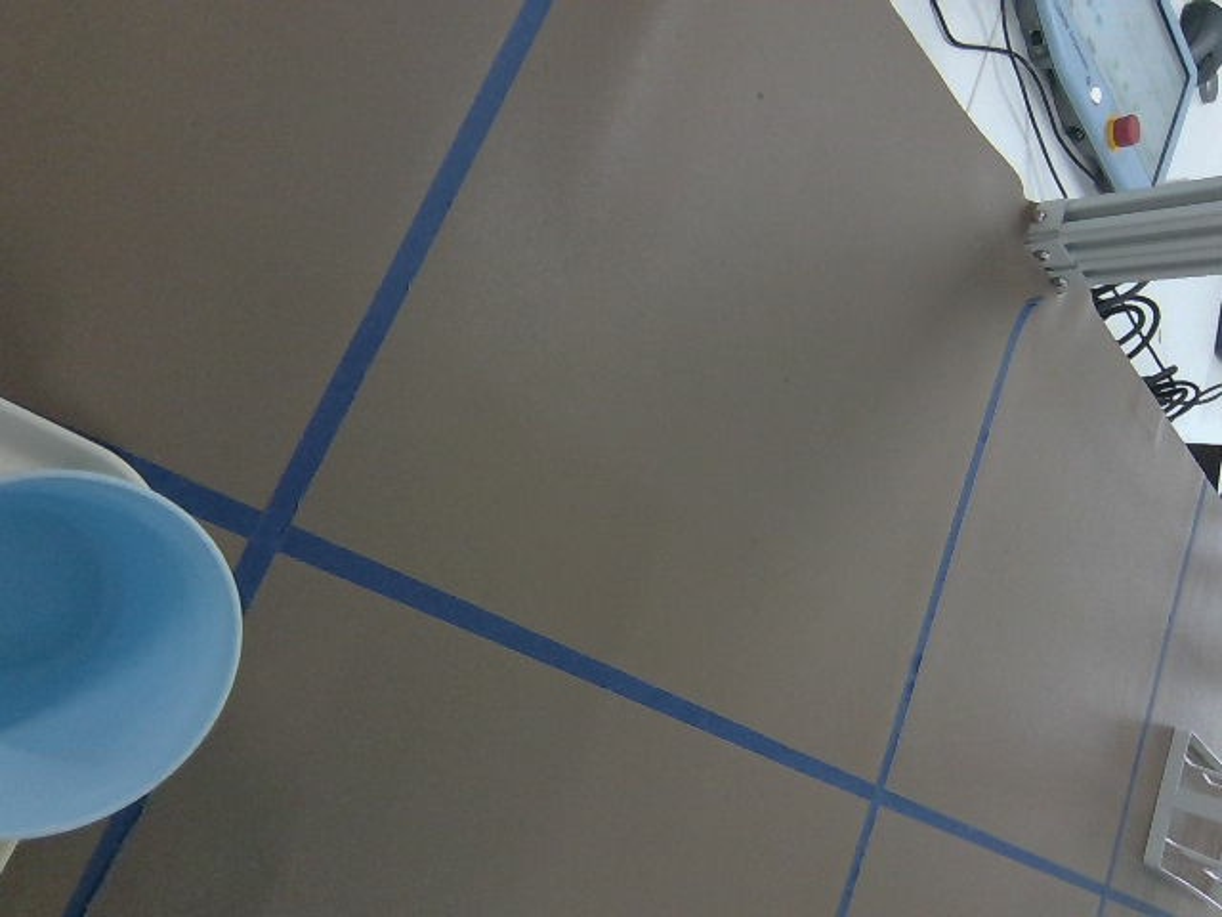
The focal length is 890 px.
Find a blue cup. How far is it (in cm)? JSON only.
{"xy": [121, 616], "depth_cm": 24.9}
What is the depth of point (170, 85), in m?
0.267
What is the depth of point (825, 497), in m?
0.480
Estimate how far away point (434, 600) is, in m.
0.334
